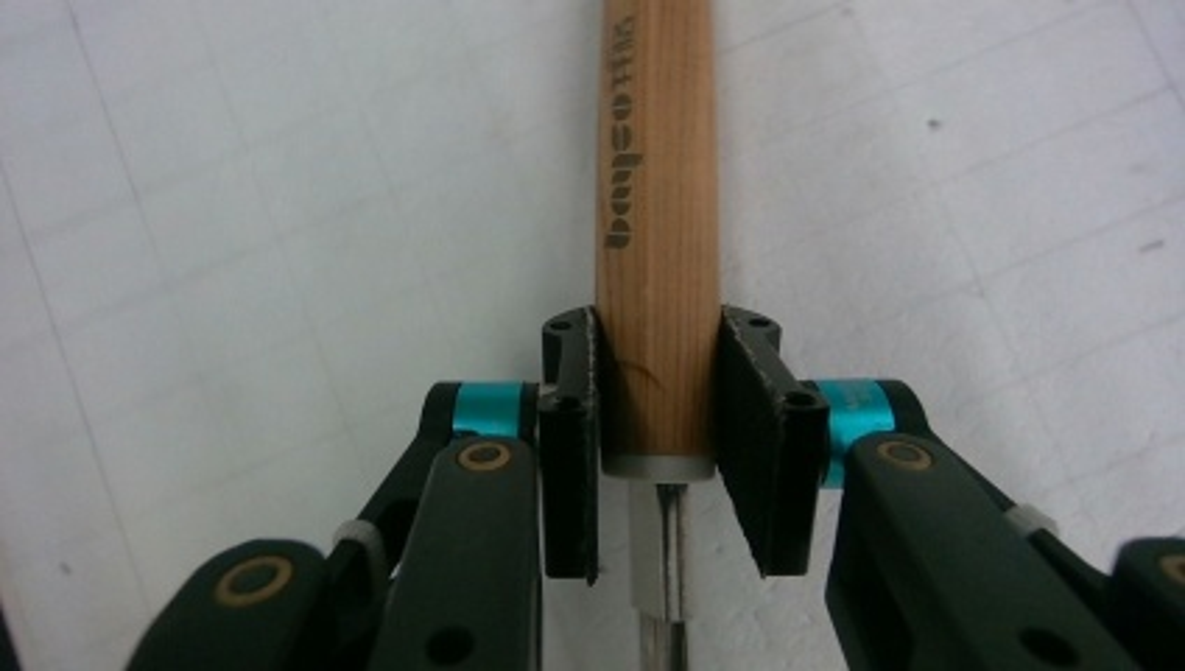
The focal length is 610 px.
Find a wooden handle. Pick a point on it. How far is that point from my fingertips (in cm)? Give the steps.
Where the fingertips would meet: pixel (639, 370), depth ≈ 11.2 cm
Wooden handle: pixel (655, 174), depth ≈ 8.6 cm
Ahead = object depth − fingertip depth = 8.6 − 11.2 = -2.6 cm
Right of the fingertips ≈ 0.0 cm
Down from the fingertips ≈ -2.9 cm
Distance = √(ahead² + right² + down²) = √((-2.6)² + 0.0² + (-2.9)²) = 3.9 cm
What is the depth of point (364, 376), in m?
0.110
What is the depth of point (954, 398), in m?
0.106
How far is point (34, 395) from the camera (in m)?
0.112
